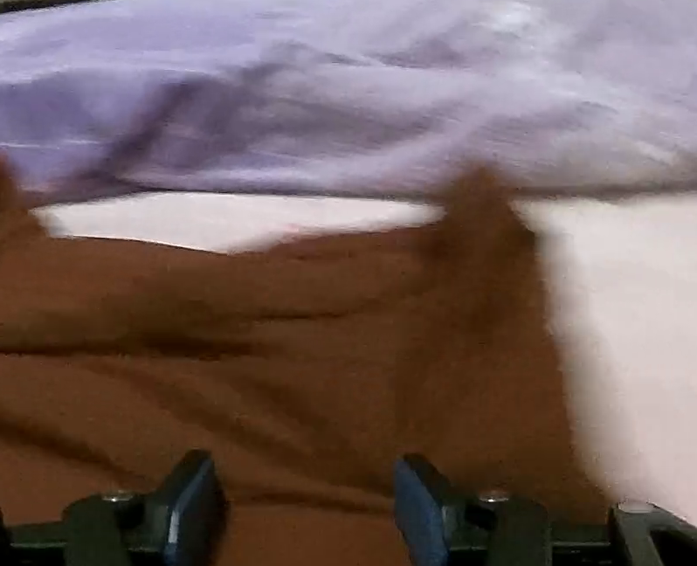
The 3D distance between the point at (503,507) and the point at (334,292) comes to 9.5 cm.
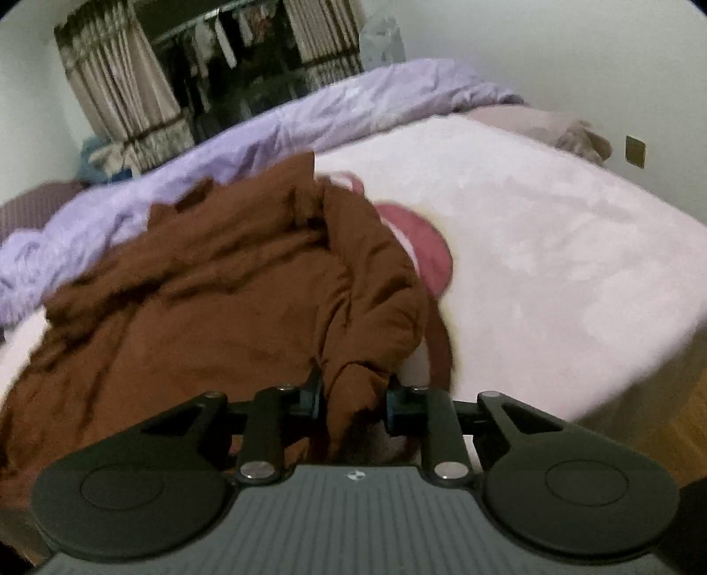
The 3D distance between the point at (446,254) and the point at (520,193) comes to 12.1 cm.
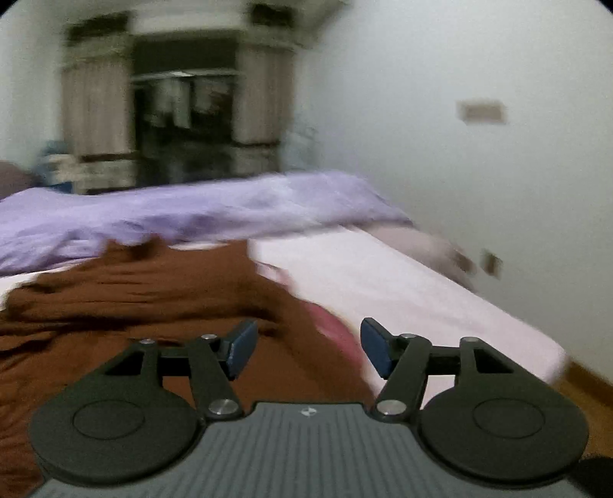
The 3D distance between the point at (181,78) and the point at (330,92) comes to 180.4 cm.
